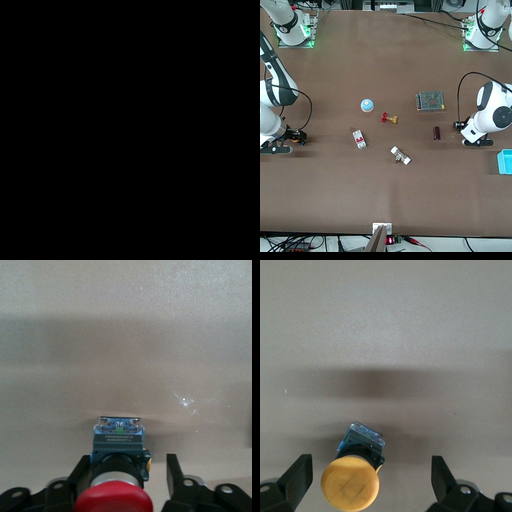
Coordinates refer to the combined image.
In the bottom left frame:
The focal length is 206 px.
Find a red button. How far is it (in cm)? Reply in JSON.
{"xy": [114, 497], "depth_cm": 9.1}
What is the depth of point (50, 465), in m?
0.173
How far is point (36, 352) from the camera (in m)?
0.141
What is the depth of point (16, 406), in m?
0.153
